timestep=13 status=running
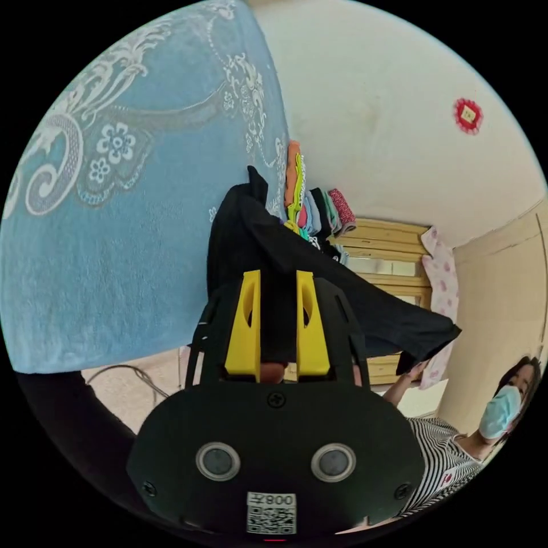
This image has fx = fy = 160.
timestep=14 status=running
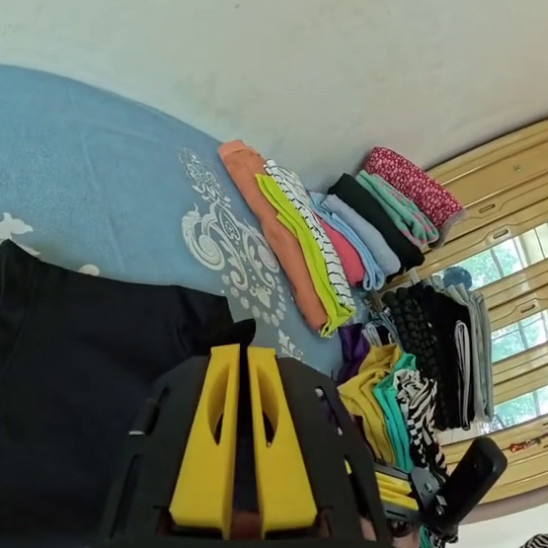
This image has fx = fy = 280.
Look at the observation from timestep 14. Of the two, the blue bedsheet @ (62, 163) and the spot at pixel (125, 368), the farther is the blue bedsheet @ (62, 163).
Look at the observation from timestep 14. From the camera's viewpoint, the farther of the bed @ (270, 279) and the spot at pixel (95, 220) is the bed @ (270, 279).
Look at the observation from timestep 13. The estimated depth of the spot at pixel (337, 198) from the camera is 1.3m.
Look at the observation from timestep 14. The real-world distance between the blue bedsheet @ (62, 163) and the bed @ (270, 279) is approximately 0.4m.
